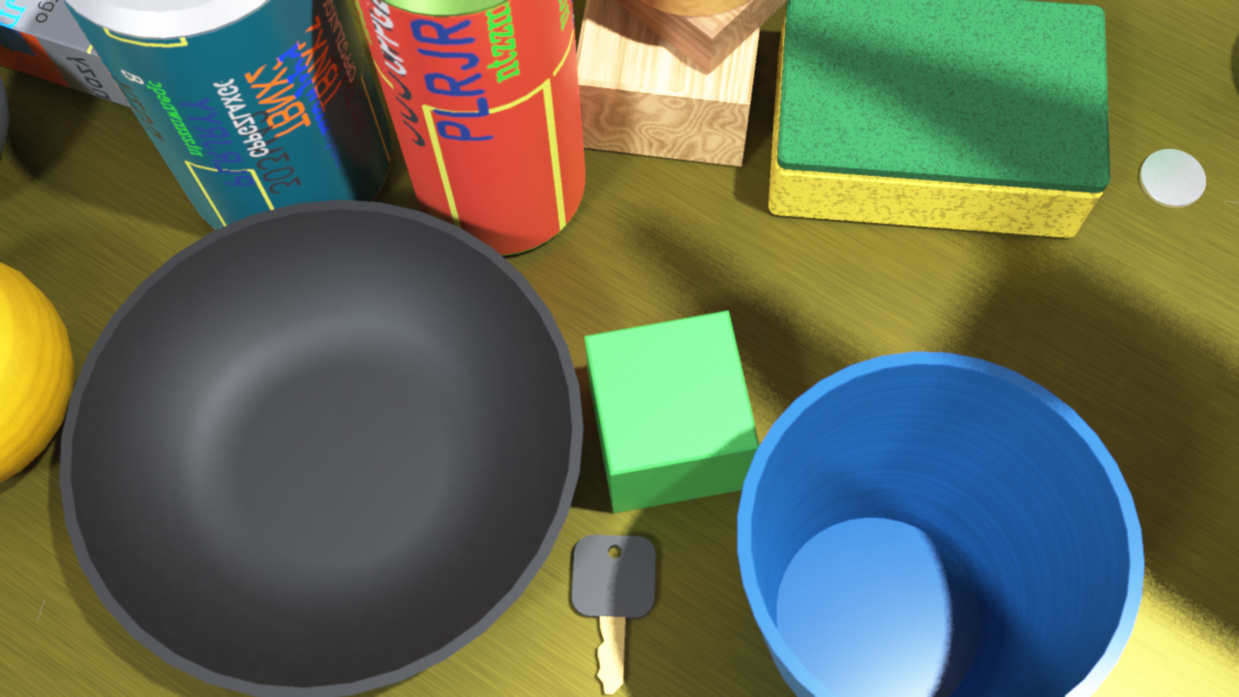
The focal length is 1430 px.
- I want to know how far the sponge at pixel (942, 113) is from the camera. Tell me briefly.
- The range from the camera to the sponge at pixel (942, 113) is 0.415 metres.
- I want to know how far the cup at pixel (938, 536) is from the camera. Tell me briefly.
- The range from the camera to the cup at pixel (938, 536) is 0.399 metres.
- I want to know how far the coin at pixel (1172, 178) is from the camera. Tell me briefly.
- The range from the camera to the coin at pixel (1172, 178) is 0.444 metres.
